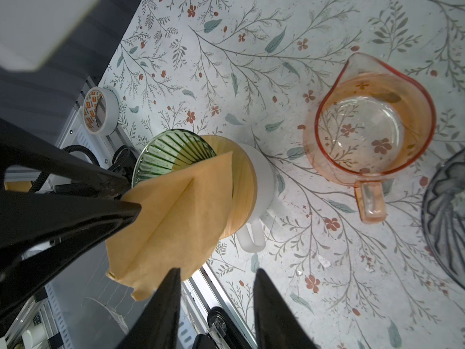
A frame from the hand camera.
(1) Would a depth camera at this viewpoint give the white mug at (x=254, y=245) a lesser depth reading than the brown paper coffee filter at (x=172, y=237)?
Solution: No
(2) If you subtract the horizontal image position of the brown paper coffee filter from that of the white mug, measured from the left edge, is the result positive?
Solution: Yes
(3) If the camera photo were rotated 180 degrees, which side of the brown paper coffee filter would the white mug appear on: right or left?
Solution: Left
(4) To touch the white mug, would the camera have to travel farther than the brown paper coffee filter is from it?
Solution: Yes
